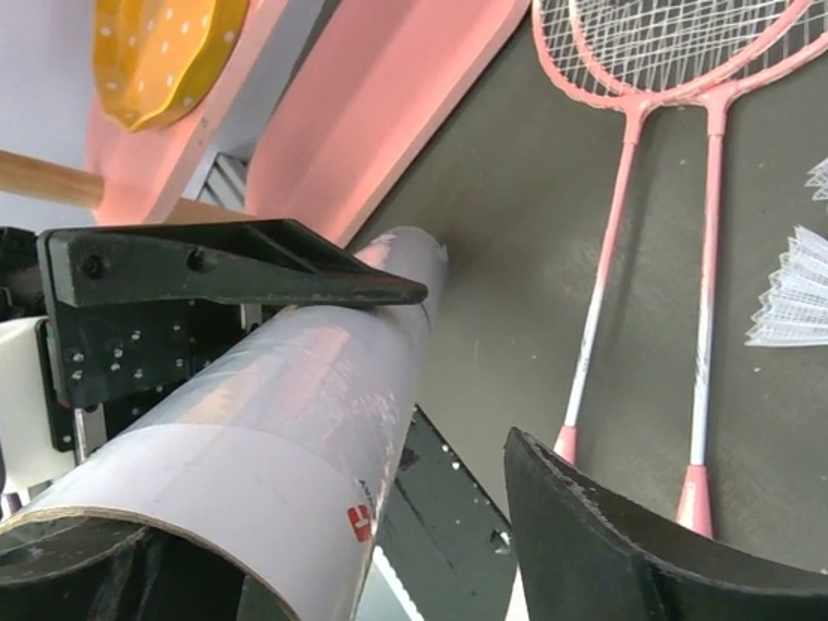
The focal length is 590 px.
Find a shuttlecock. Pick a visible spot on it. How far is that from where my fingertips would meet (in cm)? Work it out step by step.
Where the fingertips would meet: at (383, 443), depth: about 14.9 cm
Shuttlecock: at (819, 303), depth: about 28.6 cm
Forward = object depth - fingertip depth = 28.6 - 14.9 = 13.7 cm
Right of the fingertips: about 21.2 cm
Down from the fingertips: about -5.0 cm
Total distance = sqrt(forward^2 + right^2 + down^2) = sqrt(13.7^2 + 21.2^2 + (-5.0)^2) = 25.7 cm
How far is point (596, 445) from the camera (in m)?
0.392
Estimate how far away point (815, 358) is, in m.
0.314
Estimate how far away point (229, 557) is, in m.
0.087
